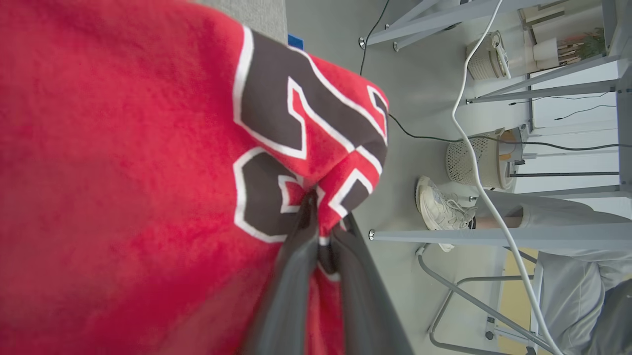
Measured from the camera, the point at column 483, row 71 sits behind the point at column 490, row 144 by 9.1 inches.
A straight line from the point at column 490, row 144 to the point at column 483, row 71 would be 17.5 inches long.
